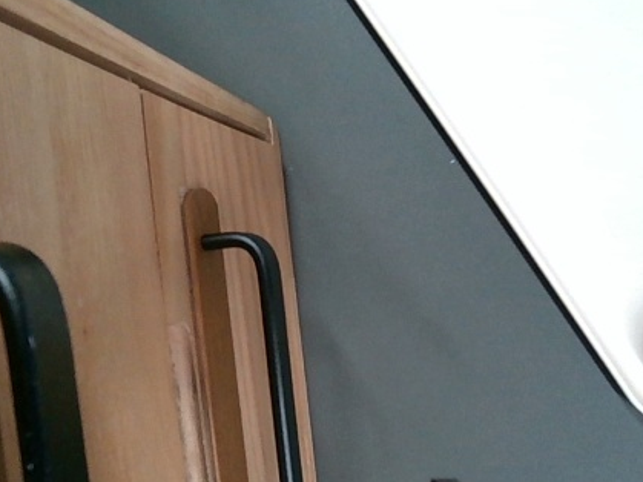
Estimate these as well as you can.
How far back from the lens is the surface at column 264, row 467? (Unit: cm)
That's 29.6cm.

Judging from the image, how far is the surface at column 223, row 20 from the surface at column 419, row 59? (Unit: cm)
It comes to 13.5cm.

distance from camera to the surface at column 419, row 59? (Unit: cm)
Looks like 36.3cm.

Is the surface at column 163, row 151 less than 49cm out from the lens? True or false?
true

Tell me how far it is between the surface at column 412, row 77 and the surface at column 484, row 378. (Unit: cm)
Around 18.6cm.

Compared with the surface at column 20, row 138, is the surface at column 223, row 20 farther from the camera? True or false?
true

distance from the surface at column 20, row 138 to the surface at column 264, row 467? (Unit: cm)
Roughly 20.4cm.

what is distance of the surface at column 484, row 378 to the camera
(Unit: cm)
About 36.0cm.

